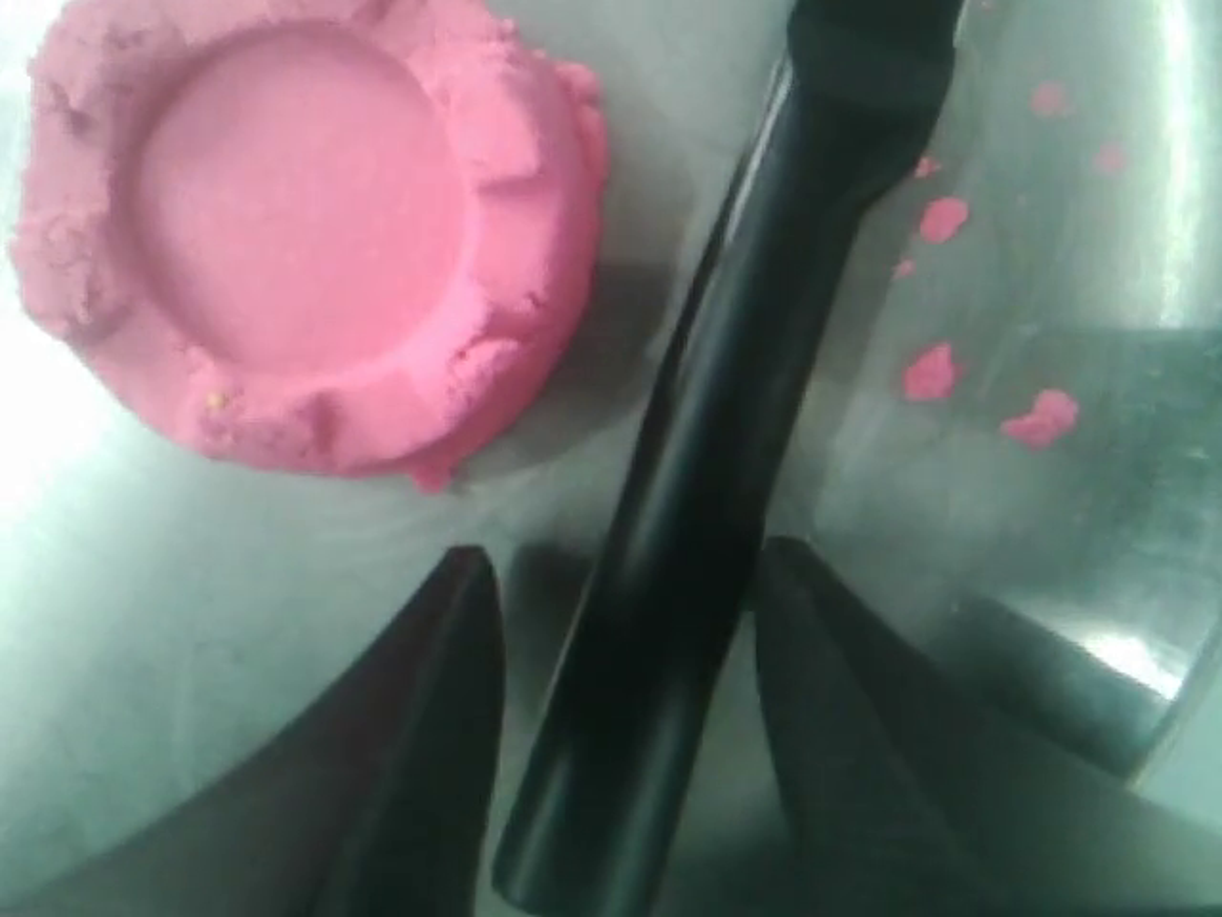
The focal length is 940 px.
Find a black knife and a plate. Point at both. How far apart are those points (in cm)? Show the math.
Black knife: at (726, 438), depth: about 11.1 cm
Plate: at (153, 572), depth: about 12.5 cm
Gap across the image: about 7.6 cm
Depth gap = 12.5 - 11.1 = 1.4 cm
Total distance = sqrt(gap across the image^2 + depth gap^2) = sqrt(7.6^2 + 1.4^2) = 7.7 cm
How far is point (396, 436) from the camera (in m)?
0.102
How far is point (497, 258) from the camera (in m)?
0.101
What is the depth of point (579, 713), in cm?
11.2
